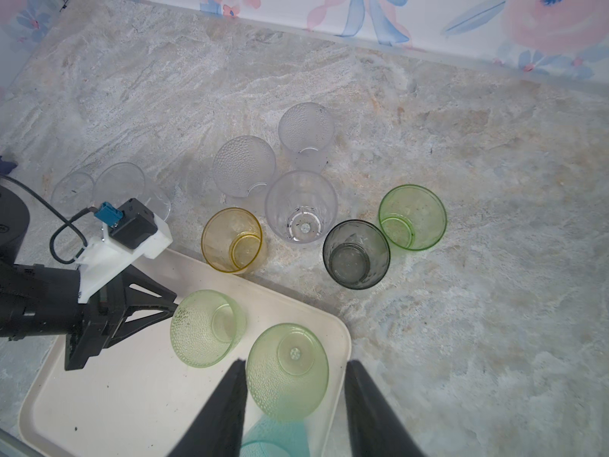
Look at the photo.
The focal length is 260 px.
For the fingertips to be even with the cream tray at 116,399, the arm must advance 5.8 inches.
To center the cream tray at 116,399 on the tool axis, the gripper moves 9.2 inches to the left and 9.9 inches down.
